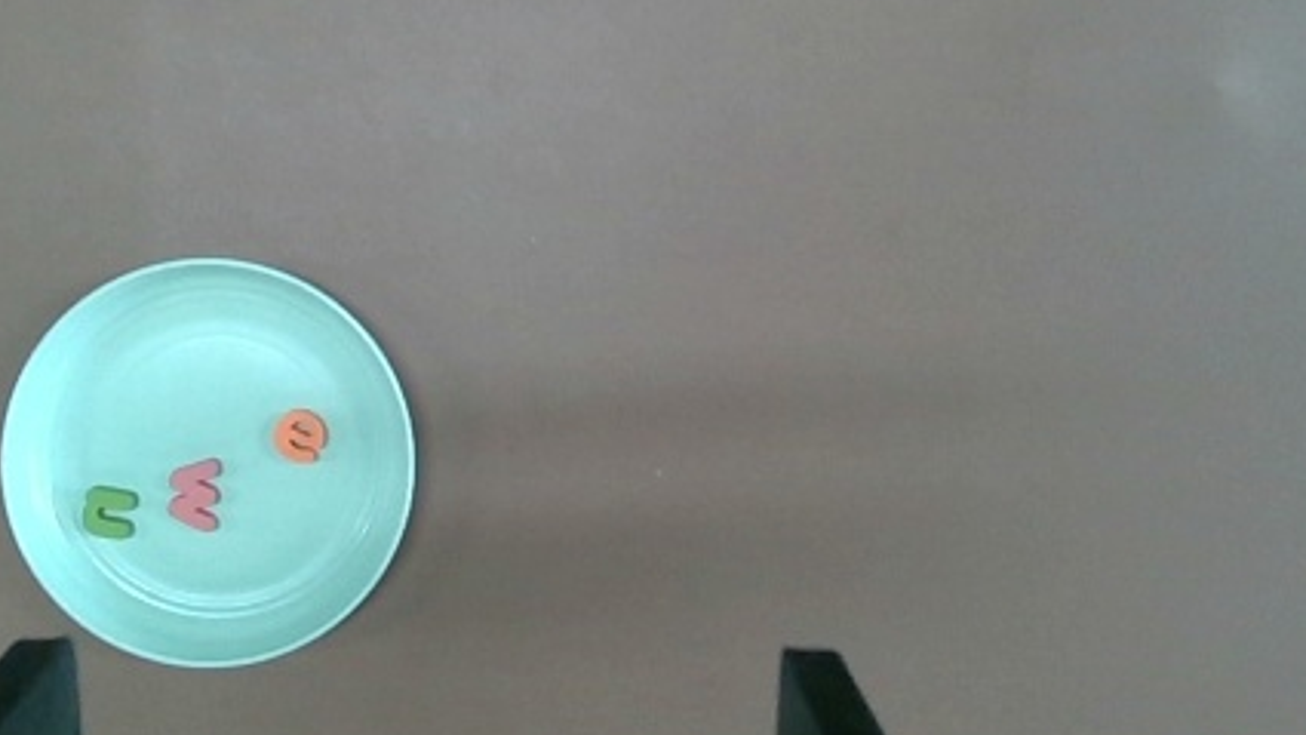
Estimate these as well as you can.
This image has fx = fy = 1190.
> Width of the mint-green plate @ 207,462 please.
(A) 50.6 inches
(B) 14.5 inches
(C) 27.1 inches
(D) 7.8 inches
D
